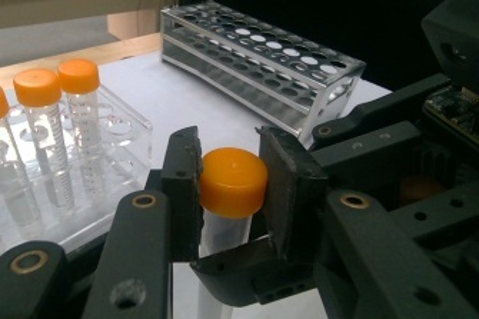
[request] What's the camera depth reading for the orange cap seen at 233,173?
(a) 198 millimeters (b) 96 millimeters
[reply] b
[request] Determine the length of the long perforated rack.
(a) 598 millimeters (b) 916 millimeters (c) 256 millimeters (d) 391 millimeters
[reply] c
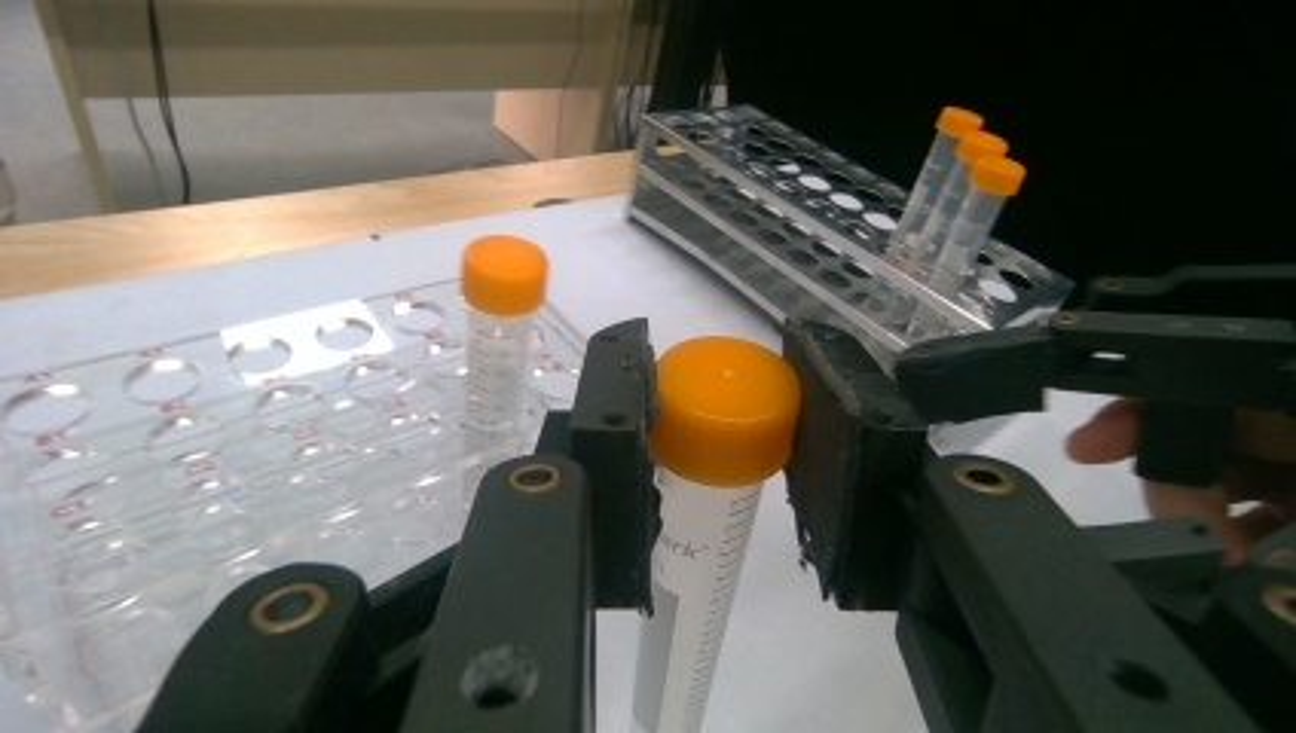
[request] What's the camera depth reading for the orange screw cap seen at 505,264?
(a) 160 millimeters (b) 75 millimeters
[reply] a
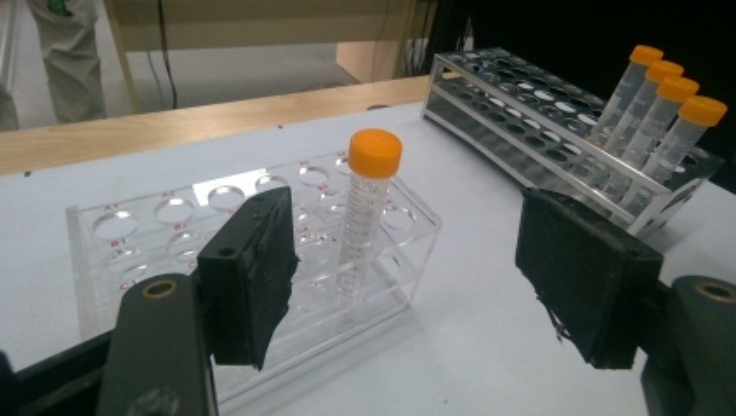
[request] What's the camera depth reading for the orange cap seen at 374,153?
(a) 236 millimeters (b) 143 millimeters
[reply] b
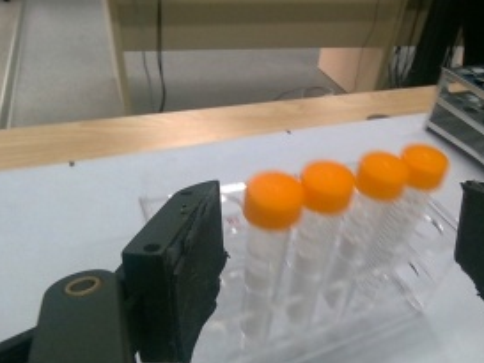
[request] What's the camera depth reading for the orange cap seen at 273,197?
(a) 199 millimeters (b) 130 millimeters
[reply] b
